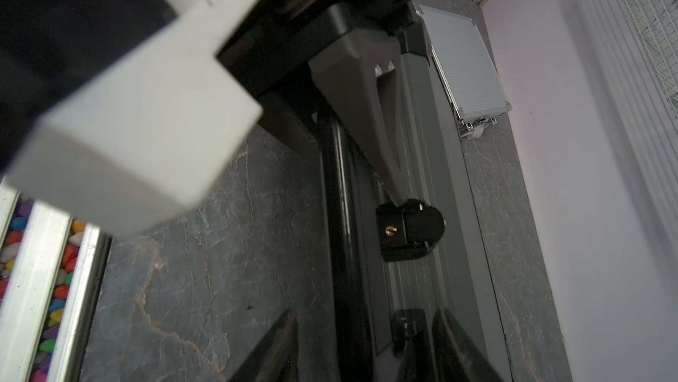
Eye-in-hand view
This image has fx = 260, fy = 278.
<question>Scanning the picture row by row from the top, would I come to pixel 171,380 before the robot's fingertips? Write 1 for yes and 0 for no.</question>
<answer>0</answer>
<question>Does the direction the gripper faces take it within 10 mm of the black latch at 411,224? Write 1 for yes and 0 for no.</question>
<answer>0</answer>
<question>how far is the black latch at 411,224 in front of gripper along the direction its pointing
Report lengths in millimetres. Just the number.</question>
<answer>43</answer>
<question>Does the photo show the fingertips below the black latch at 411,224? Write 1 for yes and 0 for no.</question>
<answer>1</answer>
